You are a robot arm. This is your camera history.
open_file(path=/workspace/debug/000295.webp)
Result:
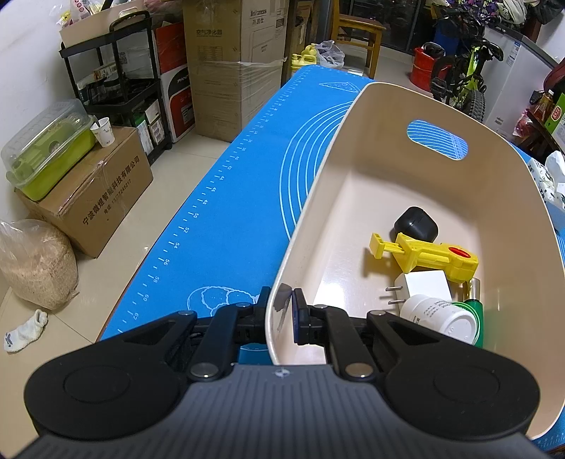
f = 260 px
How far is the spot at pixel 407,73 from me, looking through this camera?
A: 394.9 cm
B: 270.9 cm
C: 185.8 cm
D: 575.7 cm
C: 185.8 cm
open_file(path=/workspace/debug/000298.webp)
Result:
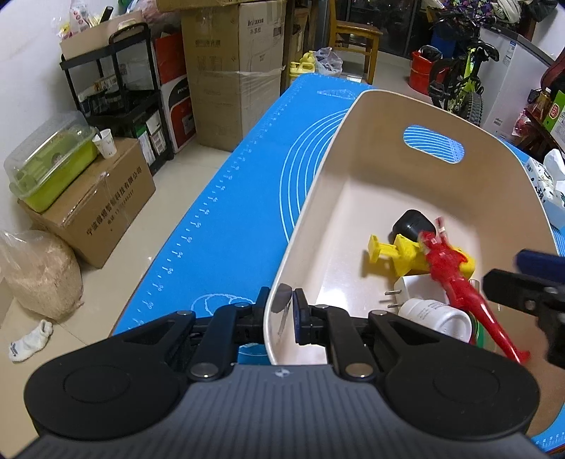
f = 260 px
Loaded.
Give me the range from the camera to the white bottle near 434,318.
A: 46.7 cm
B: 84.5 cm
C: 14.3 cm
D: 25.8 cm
C: 14.3 cm
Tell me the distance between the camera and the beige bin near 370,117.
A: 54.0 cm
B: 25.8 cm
B: 25.8 cm
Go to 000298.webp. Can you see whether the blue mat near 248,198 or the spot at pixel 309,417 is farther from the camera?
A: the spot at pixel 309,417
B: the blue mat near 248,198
B: the blue mat near 248,198
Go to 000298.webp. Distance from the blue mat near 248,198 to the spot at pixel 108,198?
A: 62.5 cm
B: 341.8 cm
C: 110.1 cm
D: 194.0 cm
A: 62.5 cm
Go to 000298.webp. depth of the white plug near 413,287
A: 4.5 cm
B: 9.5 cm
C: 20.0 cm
C: 20.0 cm
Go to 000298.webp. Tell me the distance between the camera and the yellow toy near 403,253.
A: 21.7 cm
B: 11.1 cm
A: 21.7 cm
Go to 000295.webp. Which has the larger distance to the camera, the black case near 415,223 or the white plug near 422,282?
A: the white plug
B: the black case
B: the black case
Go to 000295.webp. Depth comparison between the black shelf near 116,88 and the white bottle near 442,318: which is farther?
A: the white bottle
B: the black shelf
B: the black shelf
